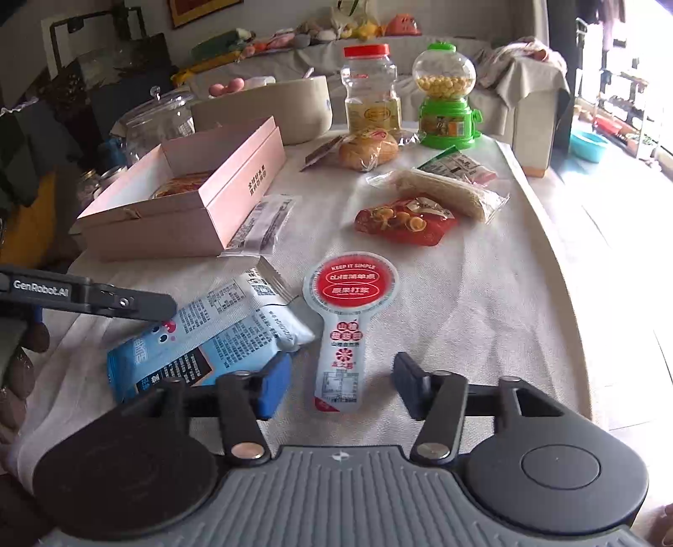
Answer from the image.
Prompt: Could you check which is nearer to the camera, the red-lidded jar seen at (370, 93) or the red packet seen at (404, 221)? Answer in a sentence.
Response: Comparing the red-lidded jar seen at (370, 93) and the red packet seen at (404, 221), the smaller distance from the camera belongs to the red packet.

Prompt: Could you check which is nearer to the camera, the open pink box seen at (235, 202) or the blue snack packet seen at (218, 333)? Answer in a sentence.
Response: Comparing the open pink box seen at (235, 202) and the blue snack packet seen at (218, 333), the smaller distance from the camera belongs to the blue snack packet.

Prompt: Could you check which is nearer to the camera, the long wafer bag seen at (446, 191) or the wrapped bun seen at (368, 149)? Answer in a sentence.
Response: Comparing the long wafer bag seen at (446, 191) and the wrapped bun seen at (368, 149), the smaller distance from the camera belongs to the long wafer bag.

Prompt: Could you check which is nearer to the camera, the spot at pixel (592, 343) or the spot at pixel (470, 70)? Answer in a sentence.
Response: Comparing the spot at pixel (592, 343) and the spot at pixel (470, 70), the smaller distance from the camera belongs to the spot at pixel (592, 343).

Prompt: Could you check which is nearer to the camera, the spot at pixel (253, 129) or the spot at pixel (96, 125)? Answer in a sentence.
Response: Comparing the spot at pixel (253, 129) and the spot at pixel (96, 125), the smaller distance from the camera belongs to the spot at pixel (253, 129).

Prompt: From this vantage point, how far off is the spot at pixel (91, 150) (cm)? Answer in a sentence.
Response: The distance between the camera and the spot at pixel (91, 150) comes out to 149.5 cm.

